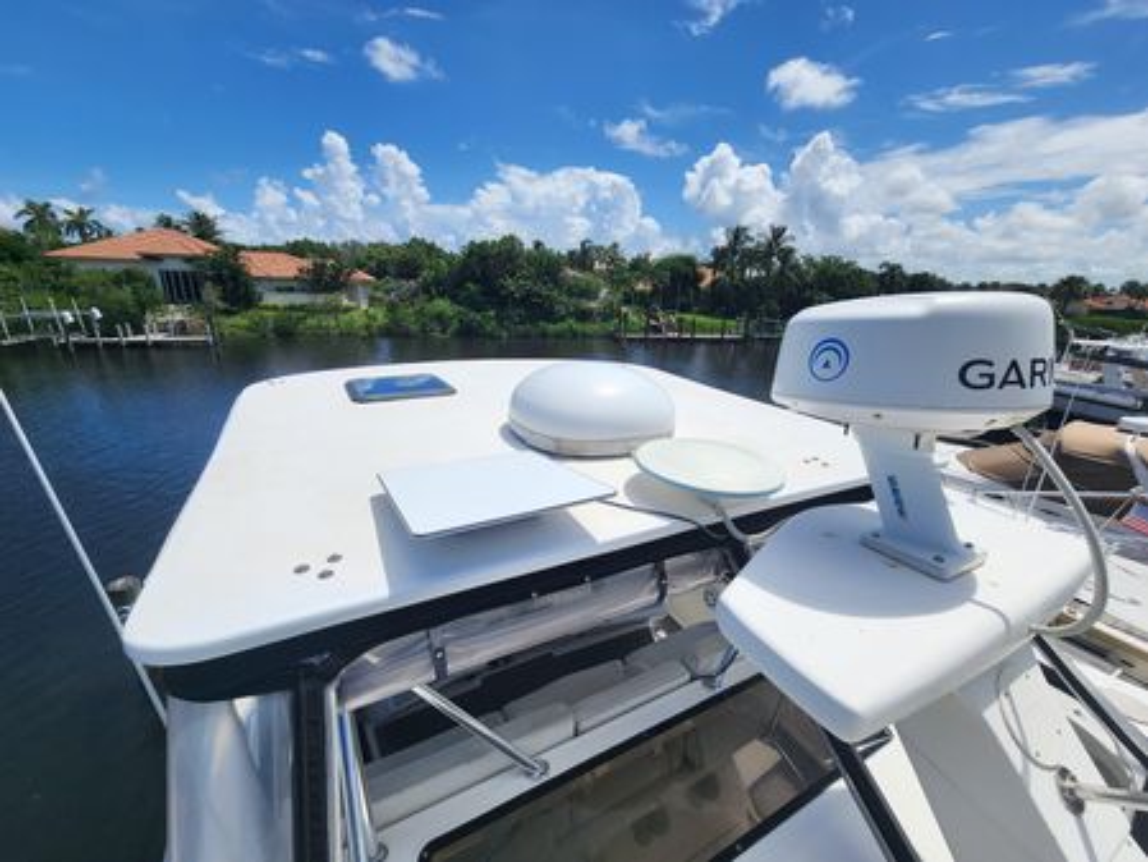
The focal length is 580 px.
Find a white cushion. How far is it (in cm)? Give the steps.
Location: (568, 689)
Edges: (504, 712), (622, 668)
Size in the image = √((622 − 504)² + (712 − 668)²) = 126 px
Physical size ≈ 47.6 cm
Depth = focal length × physical size / size in the image = 580 × 47.6 / 126 = 219.1 cm
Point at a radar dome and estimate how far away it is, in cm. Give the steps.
Location: (921, 361)
Edges: (778, 367), (1052, 356)
Size in the image = √((1052 − 778)² + (367 − 356)²) = 274 px
Physical size ≈ 55.1 cm
Depth = focal length × physical size / size in the image = 580 × 55.1 / 274 = 116.6 cm
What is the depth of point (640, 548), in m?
1.71
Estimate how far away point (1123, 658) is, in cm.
237.0
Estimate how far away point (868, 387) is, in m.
1.21
